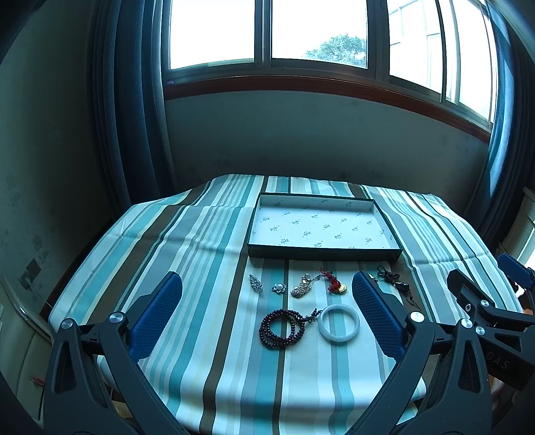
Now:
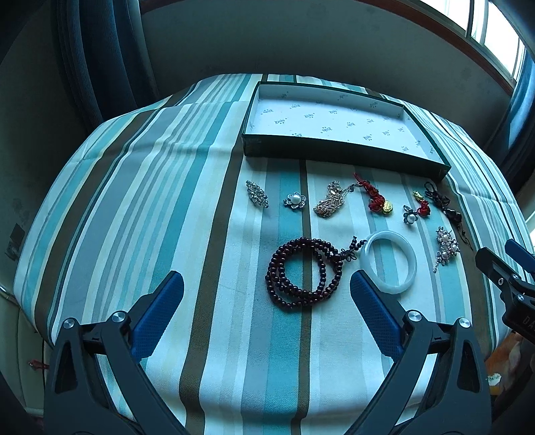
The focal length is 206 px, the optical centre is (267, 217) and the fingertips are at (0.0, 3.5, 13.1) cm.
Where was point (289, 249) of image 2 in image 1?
[273, 315]
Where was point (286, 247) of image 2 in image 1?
[271, 314]
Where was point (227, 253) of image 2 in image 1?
[236, 318]
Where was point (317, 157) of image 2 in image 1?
[297, 257]
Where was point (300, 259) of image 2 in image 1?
[280, 321]
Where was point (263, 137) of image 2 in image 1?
[261, 246]
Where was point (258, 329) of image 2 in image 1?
[253, 359]
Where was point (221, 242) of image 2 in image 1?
[233, 312]
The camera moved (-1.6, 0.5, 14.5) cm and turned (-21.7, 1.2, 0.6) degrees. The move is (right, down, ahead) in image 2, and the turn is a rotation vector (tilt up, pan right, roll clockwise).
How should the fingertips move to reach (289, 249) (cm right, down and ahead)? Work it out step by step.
Same point in image 1: (273, 315)
Lens distortion: small
Corrected for the turn = (273, 315) rotated by (21.7, -1.2, -0.6) degrees = (269, 230)
Parallax in x = 269 - 289 = -20 px
Pixels from centre = 269 - 267 = 2 px
Depth = (focal length * move right - pixels from centre * move ahead) / parallax = (206 * (-1.6) - 2 * 14.5) / (-20) = (-329.6 - 29) / (-20) = -358.6 / (-20) = 17.9 cm
Right of the camera = (x - centre x) * depth / focal length = (289 - 267) * 17.9 / 206 = 1.9 cm
Down from the camera = (y - centre y) * depth / focal length = (249 - 217) * 17.9 / 206 = 2.8 cm
Offset = (right, down, depth) - fingertips = (1.9, 2.8, 17.9) - (0.0, 3.5, 13.1) = (1.9, -0.7, 4.8) cm
Between the fingers? no
